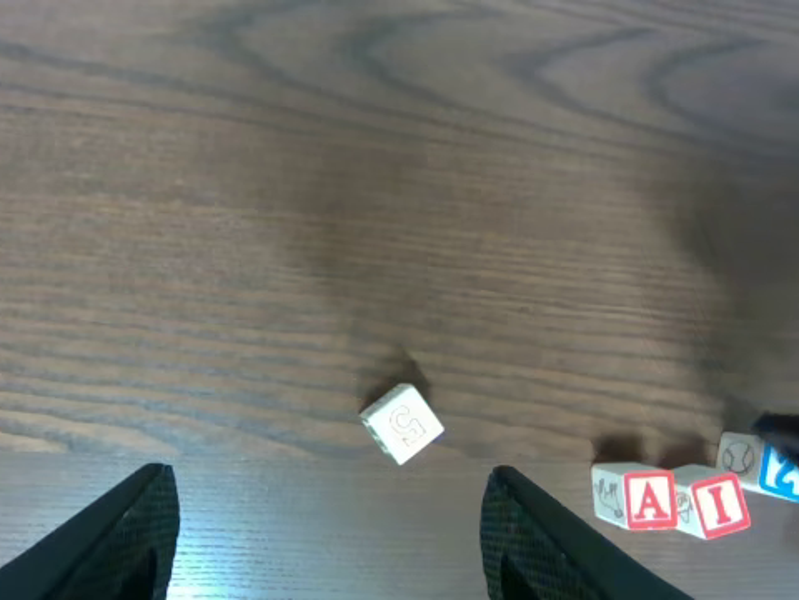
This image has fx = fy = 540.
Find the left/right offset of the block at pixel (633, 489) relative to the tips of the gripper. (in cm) Right 16.7 cm.
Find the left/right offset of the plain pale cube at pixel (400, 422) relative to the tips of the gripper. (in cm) Right 3.9 cm.
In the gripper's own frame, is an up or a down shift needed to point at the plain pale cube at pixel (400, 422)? Down.
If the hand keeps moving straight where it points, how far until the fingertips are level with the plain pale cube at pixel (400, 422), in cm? 15.4 cm.
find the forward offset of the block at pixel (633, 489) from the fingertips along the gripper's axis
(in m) 0.145 m.
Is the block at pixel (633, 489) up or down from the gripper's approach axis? Down.
